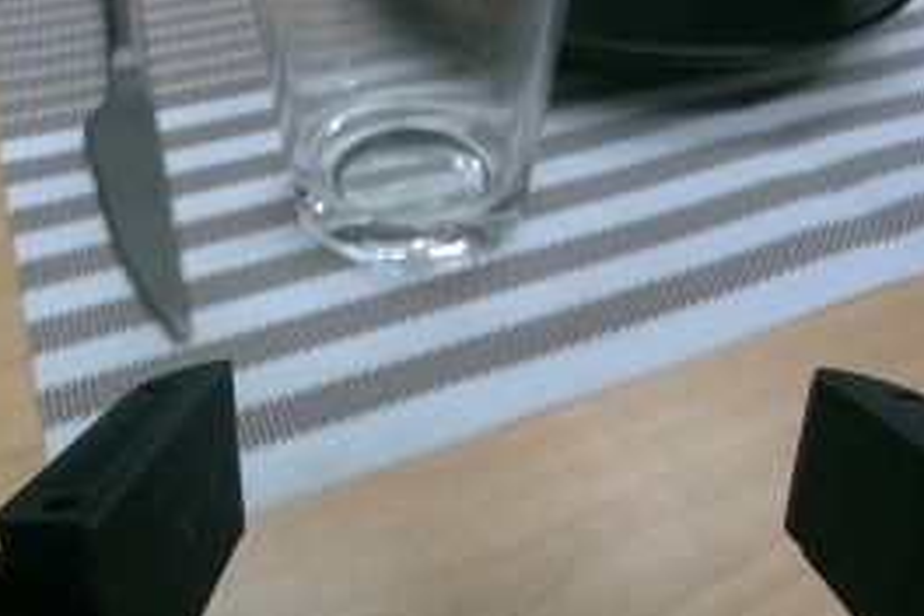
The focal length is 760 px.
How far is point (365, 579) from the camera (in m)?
0.147
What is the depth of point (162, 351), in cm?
18.0
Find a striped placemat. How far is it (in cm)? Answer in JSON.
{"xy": [750, 194], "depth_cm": 22.3}
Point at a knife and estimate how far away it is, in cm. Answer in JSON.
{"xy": [124, 152], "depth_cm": 22.0}
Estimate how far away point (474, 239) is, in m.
0.199
